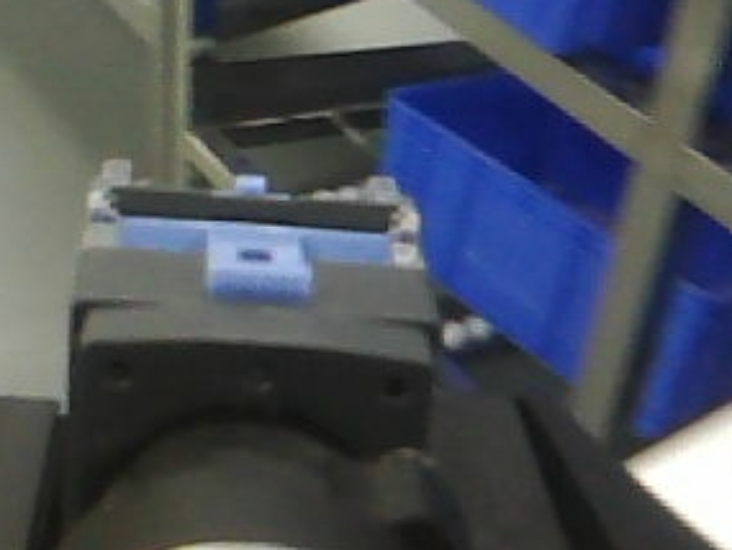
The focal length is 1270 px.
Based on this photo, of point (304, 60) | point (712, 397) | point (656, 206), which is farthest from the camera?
point (304, 60)

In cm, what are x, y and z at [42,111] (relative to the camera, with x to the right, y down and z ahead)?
(-51.4, -25.8, 197.2)

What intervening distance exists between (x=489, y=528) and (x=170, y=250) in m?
0.035

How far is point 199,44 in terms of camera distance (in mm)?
1428

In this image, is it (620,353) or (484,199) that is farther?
(484,199)

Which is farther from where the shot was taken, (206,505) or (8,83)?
(8,83)

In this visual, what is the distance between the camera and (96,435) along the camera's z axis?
107 mm

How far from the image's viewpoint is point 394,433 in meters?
0.115

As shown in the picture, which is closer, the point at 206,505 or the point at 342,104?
the point at 206,505

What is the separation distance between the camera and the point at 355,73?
1645 millimetres

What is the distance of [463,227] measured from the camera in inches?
51.79

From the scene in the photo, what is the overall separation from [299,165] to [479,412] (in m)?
1.510

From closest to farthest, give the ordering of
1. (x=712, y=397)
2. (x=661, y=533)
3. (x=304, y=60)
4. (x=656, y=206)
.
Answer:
(x=661, y=533), (x=656, y=206), (x=712, y=397), (x=304, y=60)

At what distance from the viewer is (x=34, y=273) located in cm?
170.1

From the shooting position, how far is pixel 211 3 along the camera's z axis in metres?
1.406

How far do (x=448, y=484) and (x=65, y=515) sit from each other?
0.033m

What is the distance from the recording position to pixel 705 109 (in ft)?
2.777

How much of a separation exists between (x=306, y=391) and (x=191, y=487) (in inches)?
0.55

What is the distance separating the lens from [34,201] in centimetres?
181.1

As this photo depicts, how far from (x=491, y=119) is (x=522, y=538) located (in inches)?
54.72

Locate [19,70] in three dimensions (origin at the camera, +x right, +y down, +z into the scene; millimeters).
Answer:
(-575, -337, 2049)

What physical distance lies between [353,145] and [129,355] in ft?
5.166

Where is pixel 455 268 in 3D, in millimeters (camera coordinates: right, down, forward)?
(92, -7, 1340)
